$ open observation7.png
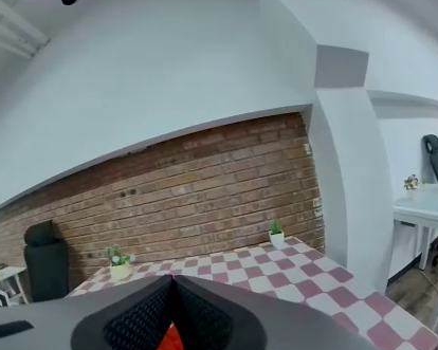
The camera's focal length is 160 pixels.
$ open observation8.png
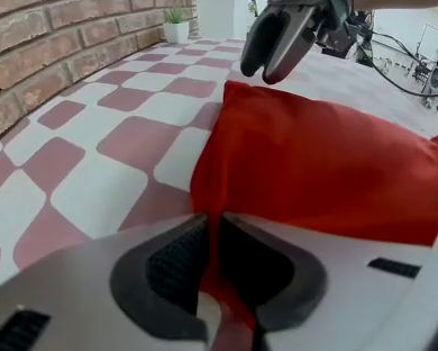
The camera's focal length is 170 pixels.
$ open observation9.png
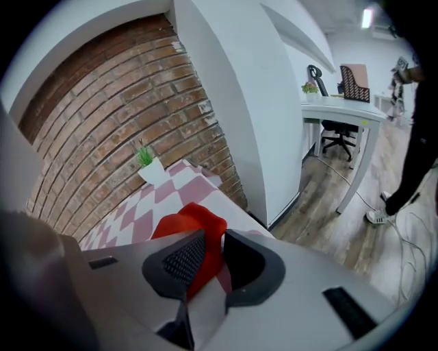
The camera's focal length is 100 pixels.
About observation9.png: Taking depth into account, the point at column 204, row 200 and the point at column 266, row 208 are 19.8 inches apart.
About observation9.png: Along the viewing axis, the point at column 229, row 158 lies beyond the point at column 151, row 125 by 8.6 inches.
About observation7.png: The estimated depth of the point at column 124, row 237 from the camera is 31.6 inches.
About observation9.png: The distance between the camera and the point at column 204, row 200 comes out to 6.9 inches.
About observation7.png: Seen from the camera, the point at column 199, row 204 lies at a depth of 33.9 inches.
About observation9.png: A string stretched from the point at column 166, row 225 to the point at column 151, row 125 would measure 15.1 inches.
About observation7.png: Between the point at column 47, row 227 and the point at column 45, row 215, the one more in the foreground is the point at column 47, row 227.
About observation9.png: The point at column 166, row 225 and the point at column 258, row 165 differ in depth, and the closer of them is the point at column 166, row 225.
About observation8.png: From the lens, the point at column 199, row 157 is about 6.5 inches away.
